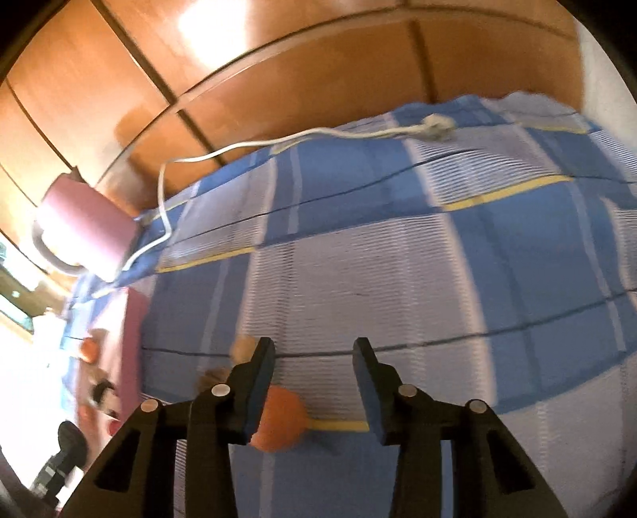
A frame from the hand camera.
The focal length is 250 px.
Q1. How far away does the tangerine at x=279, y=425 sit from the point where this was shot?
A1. 114 millimetres

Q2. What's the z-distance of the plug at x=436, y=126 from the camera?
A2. 207 millimetres

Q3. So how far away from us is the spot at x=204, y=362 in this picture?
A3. 194 millimetres

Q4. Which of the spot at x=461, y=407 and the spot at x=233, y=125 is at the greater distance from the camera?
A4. the spot at x=233, y=125

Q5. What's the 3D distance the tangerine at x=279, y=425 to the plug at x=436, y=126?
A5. 305 millimetres

